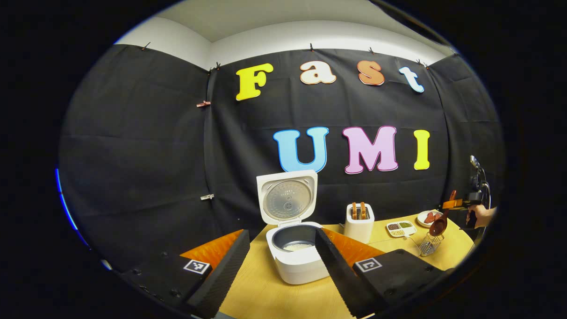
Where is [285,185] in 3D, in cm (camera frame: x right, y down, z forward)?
(0.9, 11.0, 55.7)

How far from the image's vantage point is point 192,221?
2.476ft

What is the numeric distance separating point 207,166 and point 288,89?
2.653 feet

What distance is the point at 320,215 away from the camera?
857 millimetres

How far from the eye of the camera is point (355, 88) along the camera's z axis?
76.7 cm

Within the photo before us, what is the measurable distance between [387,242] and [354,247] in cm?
70.2

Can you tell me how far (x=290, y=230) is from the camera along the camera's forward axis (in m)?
0.569

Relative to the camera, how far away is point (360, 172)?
0.799 m

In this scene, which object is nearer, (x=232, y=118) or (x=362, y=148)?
(x=362, y=148)

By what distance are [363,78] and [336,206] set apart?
95.8cm

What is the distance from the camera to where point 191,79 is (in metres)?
0.801

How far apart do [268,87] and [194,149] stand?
2.233 feet

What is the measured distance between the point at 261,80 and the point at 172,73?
642 mm

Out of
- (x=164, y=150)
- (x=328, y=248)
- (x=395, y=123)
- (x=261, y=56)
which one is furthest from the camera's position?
(x=261, y=56)

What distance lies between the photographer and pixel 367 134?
0.775 m

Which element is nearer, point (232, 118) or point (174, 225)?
point (174, 225)

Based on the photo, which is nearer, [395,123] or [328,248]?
[328,248]

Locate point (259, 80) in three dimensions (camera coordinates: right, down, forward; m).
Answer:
(-0.163, -0.623, 0.894)

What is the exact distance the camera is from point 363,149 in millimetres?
787

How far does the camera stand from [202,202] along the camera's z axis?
2.883ft

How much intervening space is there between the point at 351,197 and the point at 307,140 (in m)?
0.477

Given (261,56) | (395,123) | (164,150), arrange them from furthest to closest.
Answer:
(261,56)
(395,123)
(164,150)

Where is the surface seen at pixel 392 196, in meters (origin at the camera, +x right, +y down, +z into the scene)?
(0.713, 0.270, 0.757)
